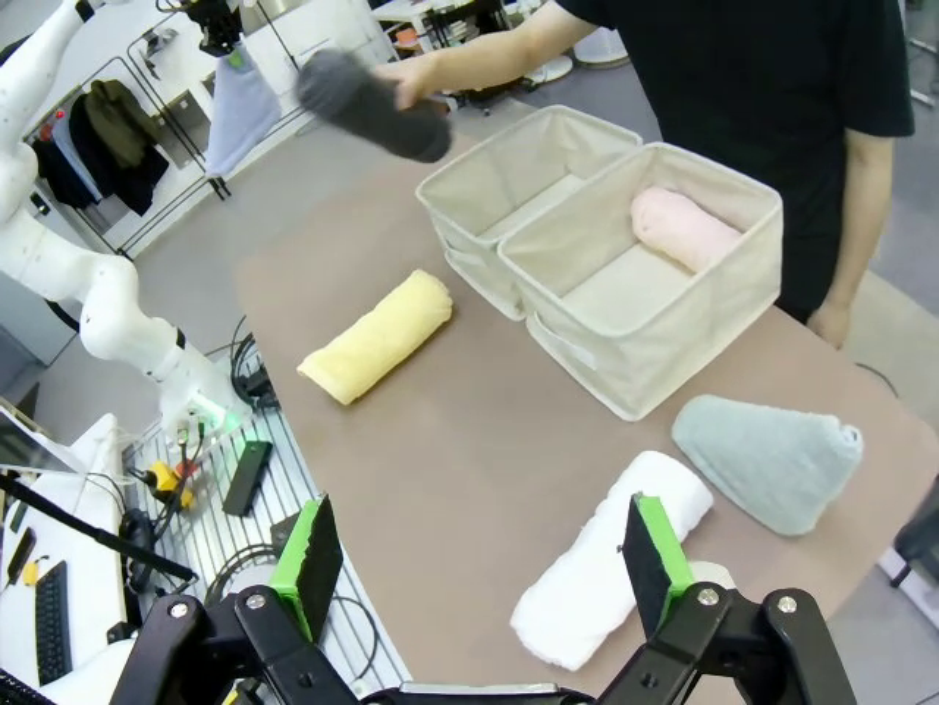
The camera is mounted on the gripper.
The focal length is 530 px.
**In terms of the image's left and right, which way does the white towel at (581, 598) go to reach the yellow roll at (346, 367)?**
left

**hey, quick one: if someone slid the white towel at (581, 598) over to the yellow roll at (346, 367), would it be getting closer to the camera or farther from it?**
farther

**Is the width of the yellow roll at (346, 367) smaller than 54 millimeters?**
no

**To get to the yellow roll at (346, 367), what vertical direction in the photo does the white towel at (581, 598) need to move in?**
up

